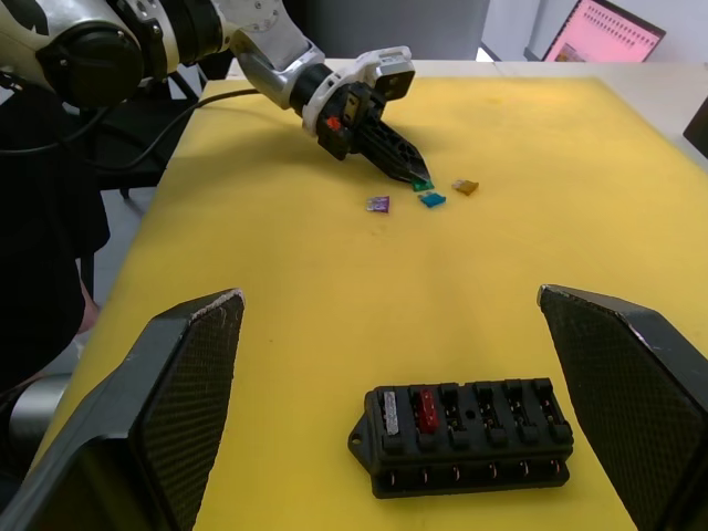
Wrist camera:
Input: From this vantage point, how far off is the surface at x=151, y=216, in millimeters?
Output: 366
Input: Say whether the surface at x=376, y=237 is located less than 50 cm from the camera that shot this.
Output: yes
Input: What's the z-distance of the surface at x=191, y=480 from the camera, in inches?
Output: 2.8
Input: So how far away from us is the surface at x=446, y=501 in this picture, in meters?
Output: 0.214
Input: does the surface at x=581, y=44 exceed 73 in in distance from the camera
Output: no
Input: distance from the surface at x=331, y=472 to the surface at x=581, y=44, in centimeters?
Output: 130.5
